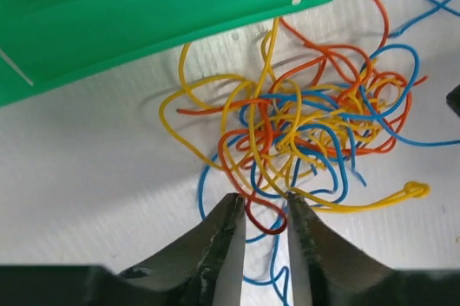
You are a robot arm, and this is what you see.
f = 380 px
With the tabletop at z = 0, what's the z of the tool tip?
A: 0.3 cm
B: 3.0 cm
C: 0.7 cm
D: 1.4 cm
B
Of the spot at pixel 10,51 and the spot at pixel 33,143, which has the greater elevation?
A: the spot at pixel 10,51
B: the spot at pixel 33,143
A
